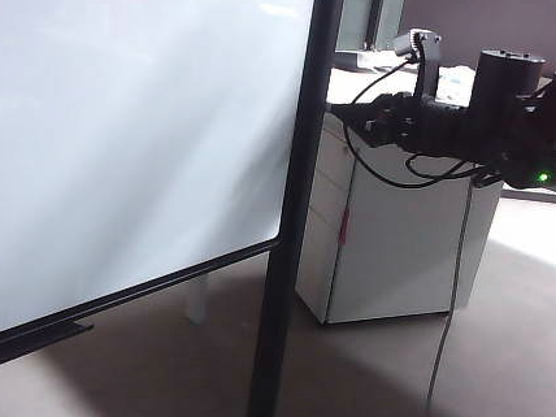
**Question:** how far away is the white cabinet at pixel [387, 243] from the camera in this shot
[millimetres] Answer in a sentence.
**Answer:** The range from the camera to the white cabinet at pixel [387, 243] is 1719 mm.

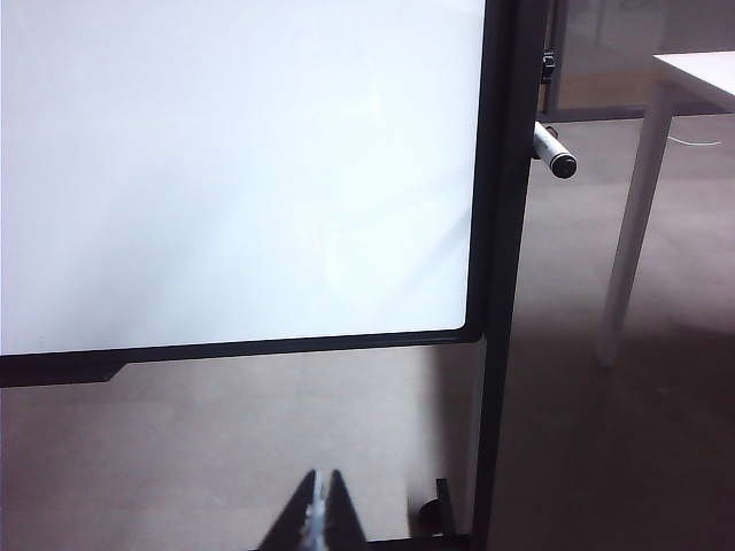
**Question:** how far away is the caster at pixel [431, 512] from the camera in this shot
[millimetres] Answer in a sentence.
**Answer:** The range from the camera to the caster at pixel [431, 512] is 1049 mm.

